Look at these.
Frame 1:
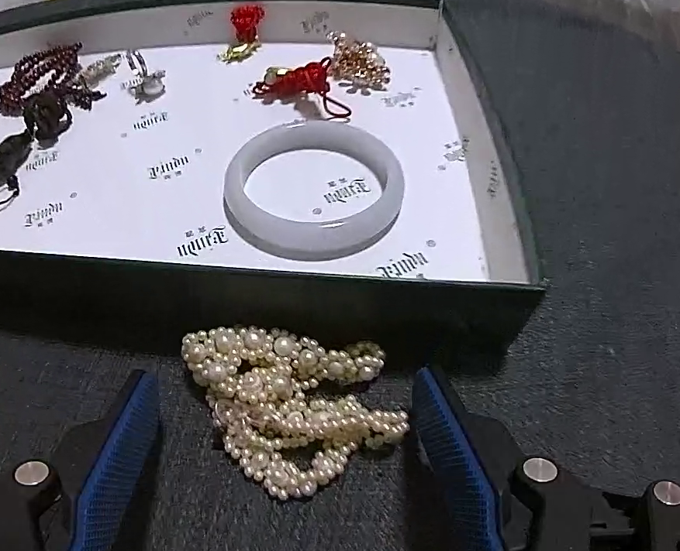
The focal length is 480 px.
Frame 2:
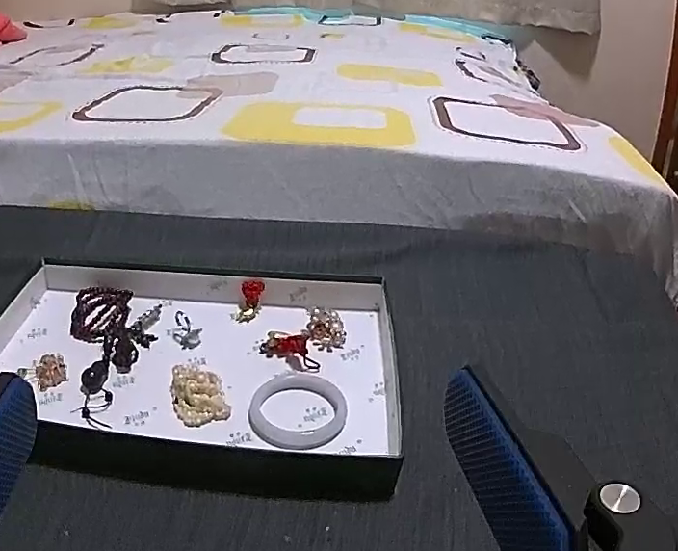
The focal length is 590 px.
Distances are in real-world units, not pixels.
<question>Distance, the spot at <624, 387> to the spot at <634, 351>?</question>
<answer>around 0.060 meters</answer>
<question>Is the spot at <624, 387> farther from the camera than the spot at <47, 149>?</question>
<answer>no</answer>
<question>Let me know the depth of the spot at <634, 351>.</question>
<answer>around 0.500 meters</answer>
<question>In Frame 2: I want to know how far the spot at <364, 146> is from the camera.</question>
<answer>around 0.698 meters</answer>
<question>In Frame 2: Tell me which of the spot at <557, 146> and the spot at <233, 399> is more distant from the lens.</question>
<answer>the spot at <557, 146></answer>
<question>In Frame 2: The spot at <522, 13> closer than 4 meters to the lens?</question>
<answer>yes</answer>
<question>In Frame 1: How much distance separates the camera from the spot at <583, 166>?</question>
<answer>around 0.210 meters</answer>
